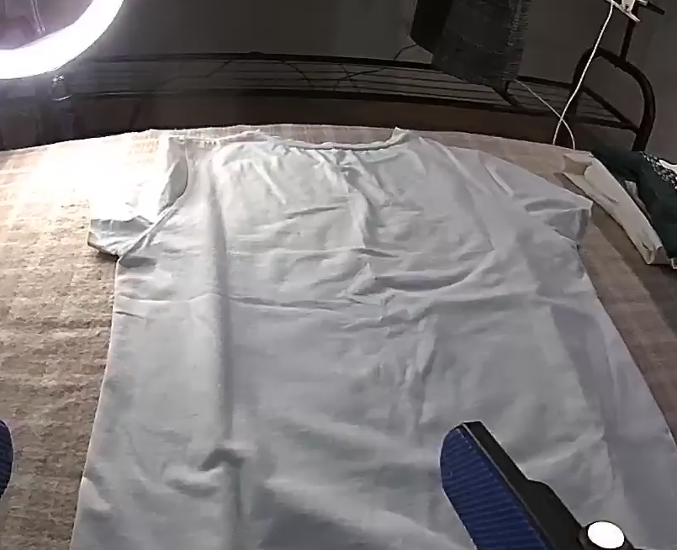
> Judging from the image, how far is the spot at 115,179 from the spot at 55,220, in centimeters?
8.3 cm
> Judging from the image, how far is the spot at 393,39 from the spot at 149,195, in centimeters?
127.0 cm
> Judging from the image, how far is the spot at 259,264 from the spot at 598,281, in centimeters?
31.9 cm
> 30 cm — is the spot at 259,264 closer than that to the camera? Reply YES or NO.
NO
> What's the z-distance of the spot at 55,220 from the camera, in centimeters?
42.8 cm
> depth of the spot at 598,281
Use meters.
0.456 m
